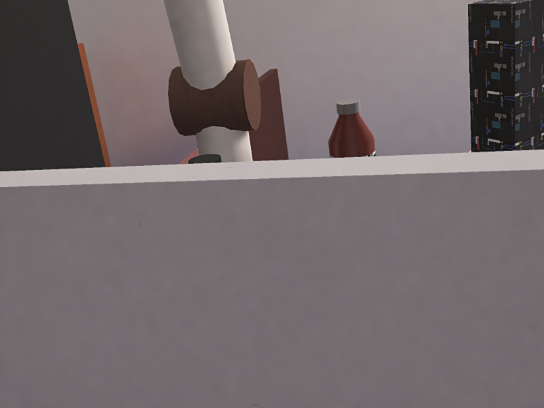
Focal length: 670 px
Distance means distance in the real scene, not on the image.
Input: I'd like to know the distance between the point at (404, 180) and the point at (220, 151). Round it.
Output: 61cm.
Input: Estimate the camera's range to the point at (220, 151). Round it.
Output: 82cm.
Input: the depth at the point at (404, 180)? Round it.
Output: 22cm.
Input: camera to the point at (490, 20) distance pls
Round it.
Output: 71cm.
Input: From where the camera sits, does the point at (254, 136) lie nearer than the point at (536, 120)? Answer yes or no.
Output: No.
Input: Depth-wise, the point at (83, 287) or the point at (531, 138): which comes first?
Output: The point at (83, 287).
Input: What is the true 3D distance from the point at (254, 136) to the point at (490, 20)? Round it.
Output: 210cm.
